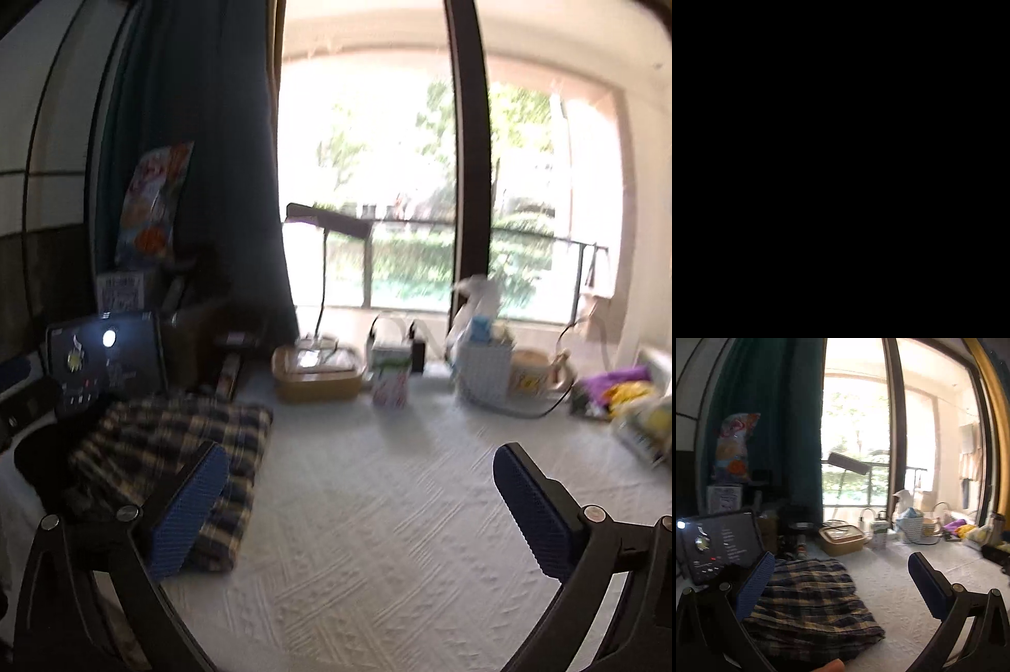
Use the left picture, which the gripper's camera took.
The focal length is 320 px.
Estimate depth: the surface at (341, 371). 21.3 in
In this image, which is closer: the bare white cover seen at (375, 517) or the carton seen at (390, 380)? The bare white cover
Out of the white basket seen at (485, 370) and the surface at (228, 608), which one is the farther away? The white basket seen at (485, 370)
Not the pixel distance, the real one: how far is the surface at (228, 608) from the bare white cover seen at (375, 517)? 7.4 in
